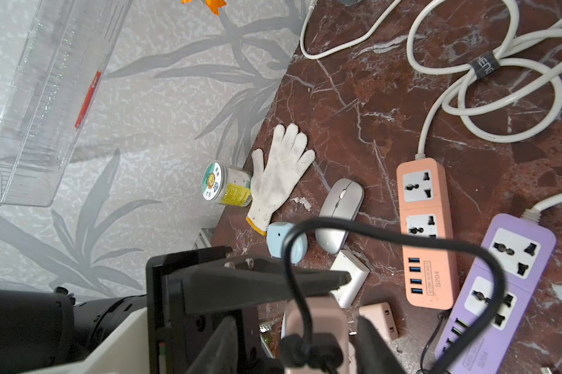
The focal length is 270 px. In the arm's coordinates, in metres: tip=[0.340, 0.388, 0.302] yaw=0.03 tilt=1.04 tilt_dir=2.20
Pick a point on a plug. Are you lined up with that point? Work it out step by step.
Plug: pixel (309, 348)
Going straight down, the gripper lands at: (330, 322)
Gap right in the image ≈ -0.005 m
Gap up in the image ≈ -0.008 m
Image right, in the arm's axes = (cos(yaw), sin(yaw)) = (cos(0.03), sin(0.03)) = (1.000, 0.030)
Image up, in the arm's axes = (-sin(yaw), cos(yaw)) = (-0.030, 1.000)
Move = gap right × image right + gap up × image up = -0.005 × (1.000, 0.030) + (-0.008) × (-0.030, 1.000) = (-0.005, -0.008) m
Target = tip + move = (0.340, 0.388) + (-0.005, -0.008) = (0.335, 0.380) m
Length of the move = √((-0.005)² + (-0.008)²) = 0.009 m
Lined up (within 0.02 m)? 0.009 < 0.02, so yes
